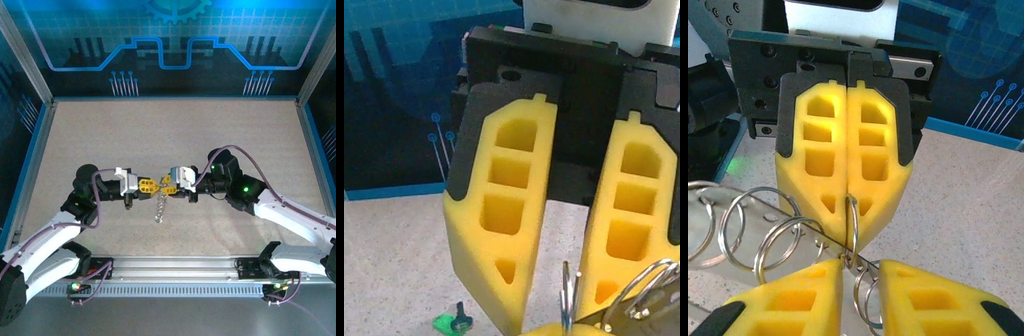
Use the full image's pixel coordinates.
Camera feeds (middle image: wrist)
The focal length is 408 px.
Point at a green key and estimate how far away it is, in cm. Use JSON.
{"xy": [450, 322], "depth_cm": 45.9}
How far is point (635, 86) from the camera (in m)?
0.122
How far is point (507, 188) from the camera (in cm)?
10.7
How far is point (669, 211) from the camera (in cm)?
10.8
